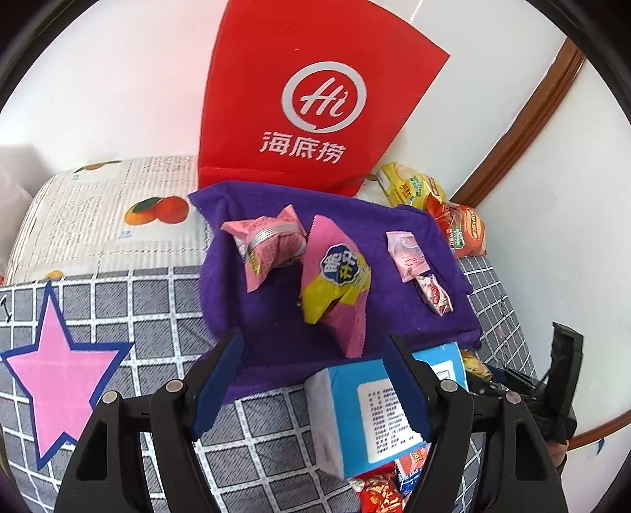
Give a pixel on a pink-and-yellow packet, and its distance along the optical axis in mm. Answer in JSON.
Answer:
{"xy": [335, 284], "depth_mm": 203}

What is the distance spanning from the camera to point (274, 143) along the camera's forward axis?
0.231 metres

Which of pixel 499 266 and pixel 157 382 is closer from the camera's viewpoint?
pixel 157 382

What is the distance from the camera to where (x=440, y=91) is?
0.309m

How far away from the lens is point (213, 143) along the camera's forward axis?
0.210 meters

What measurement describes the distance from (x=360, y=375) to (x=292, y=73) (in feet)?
0.845

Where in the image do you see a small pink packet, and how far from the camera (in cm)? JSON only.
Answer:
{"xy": [406, 257], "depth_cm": 31.9}

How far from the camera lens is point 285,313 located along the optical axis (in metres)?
0.233

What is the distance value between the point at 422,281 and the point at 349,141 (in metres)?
0.200

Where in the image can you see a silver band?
(265,234)

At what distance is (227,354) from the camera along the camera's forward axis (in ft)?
0.302

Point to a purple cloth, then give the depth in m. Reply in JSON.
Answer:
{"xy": [276, 336], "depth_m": 0.217}

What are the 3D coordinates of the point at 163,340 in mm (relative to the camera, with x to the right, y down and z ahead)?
(-127, 58, 176)

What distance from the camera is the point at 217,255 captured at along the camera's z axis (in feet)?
0.664

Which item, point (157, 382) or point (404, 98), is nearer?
point (157, 382)

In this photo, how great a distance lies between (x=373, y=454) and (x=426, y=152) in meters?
0.557

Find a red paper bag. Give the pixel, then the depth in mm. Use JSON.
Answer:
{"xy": [308, 107], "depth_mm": 198}

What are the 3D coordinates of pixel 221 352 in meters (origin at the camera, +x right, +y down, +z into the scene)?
(-0.036, 0.032, 0.090)

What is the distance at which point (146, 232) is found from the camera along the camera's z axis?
0.221 meters

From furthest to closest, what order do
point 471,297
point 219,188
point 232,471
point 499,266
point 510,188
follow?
point 499,266 → point 510,188 → point 471,297 → point 219,188 → point 232,471

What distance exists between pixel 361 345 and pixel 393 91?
26.7 cm

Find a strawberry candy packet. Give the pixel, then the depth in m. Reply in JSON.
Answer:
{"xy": [434, 294], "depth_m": 0.300}

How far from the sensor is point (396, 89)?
0.625 feet
